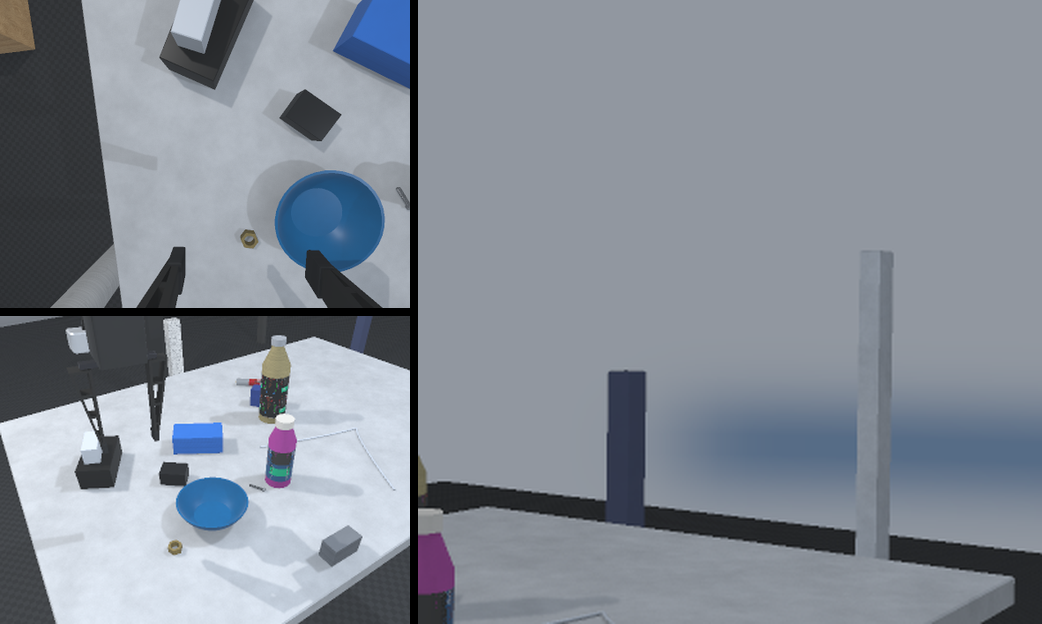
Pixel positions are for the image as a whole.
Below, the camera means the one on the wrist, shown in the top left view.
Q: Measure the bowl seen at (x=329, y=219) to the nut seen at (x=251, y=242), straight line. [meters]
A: 0.101 m.
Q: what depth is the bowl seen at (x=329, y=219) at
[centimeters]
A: 26.1 cm.
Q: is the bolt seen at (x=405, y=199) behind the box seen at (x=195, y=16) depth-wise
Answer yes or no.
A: Yes.
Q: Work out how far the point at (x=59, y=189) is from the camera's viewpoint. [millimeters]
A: 1104 mm.
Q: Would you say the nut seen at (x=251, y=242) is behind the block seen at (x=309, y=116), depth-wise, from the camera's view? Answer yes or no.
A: Yes.
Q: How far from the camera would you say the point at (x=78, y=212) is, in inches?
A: 43.6 in.
